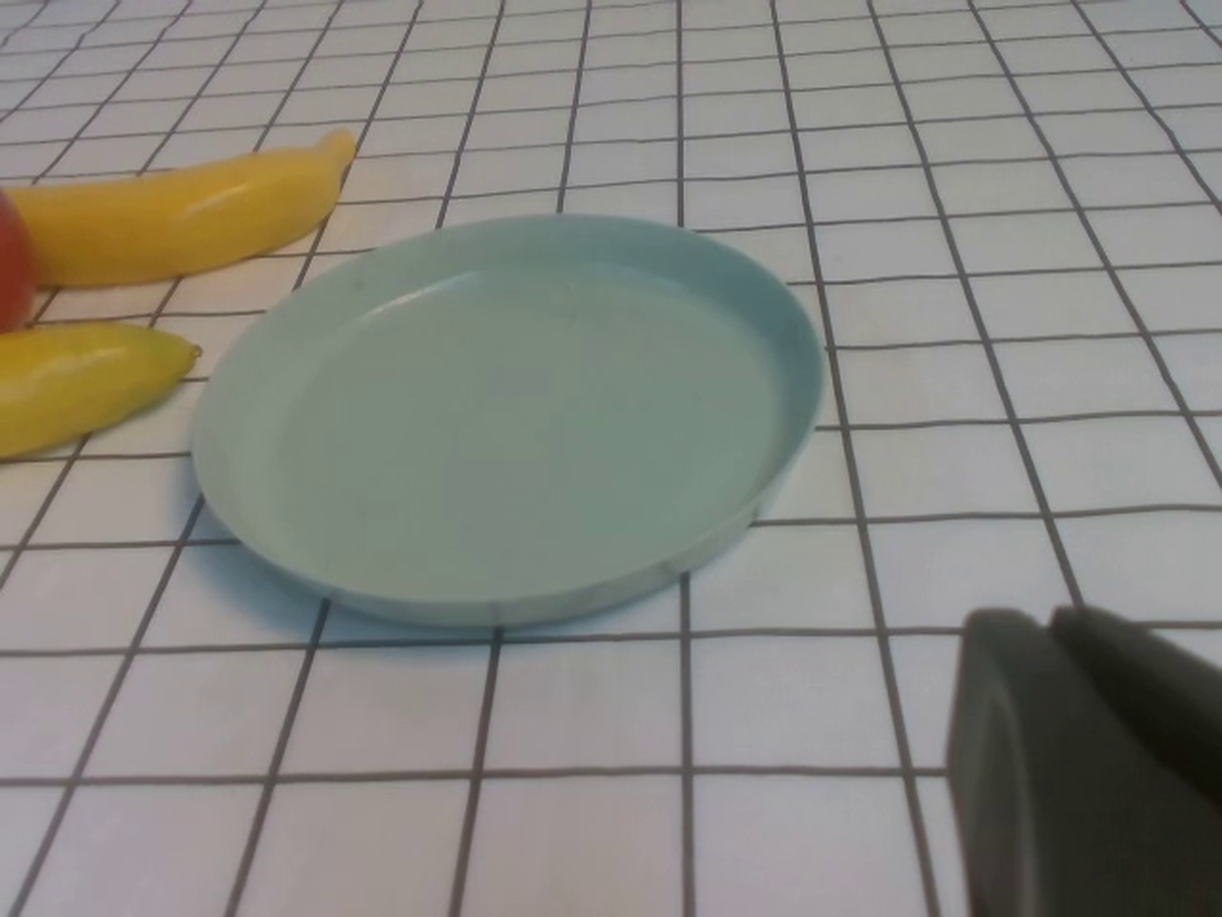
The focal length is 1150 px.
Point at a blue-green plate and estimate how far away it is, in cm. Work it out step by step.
Pixel: (506, 409)
Opposite edges: (194, 470), (823, 374)
Apparent size = √((823 - 194)² + (470 - 374)²) = 636 px
Actual size ≈ 18.8 cm
Distance = focal length · actual size / apparent size = 1150 · 18.8 / 636 = 34.0 cm
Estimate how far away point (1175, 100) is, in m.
0.503
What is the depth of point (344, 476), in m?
0.356
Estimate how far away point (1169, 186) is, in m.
0.448
